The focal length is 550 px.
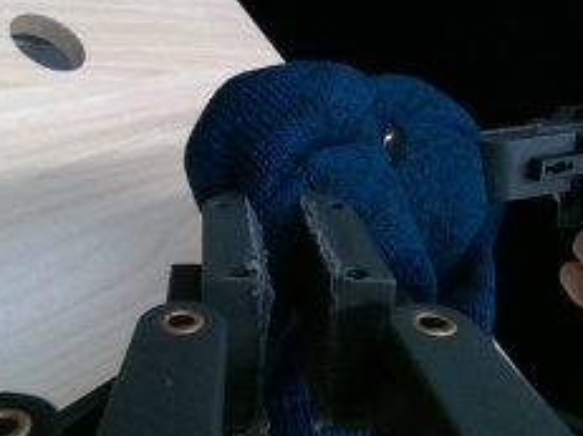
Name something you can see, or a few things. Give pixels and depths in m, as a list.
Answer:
- blue knit (334,137): 0.141 m

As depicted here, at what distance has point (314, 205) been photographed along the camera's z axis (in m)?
0.111

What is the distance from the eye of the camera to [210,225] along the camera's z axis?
0.101 meters

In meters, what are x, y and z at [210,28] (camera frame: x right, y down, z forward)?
(-0.072, -0.168, 0.473)

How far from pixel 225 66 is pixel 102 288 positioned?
252 millimetres

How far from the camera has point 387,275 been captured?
0.271ft

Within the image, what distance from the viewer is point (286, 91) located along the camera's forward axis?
0.456 feet

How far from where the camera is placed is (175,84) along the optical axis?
0.395m

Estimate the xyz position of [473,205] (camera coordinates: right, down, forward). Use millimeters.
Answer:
(59, -4, 188)

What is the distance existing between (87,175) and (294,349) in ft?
0.722

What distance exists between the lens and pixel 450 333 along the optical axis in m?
0.074

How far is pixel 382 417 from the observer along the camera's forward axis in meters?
0.081

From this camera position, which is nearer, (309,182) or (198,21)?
(309,182)

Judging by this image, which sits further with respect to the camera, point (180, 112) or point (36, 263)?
point (180, 112)

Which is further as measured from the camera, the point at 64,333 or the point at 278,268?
the point at 64,333

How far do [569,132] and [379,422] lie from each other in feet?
0.574

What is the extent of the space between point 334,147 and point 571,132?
0.122 metres

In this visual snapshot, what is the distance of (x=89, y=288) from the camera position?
0.854 ft
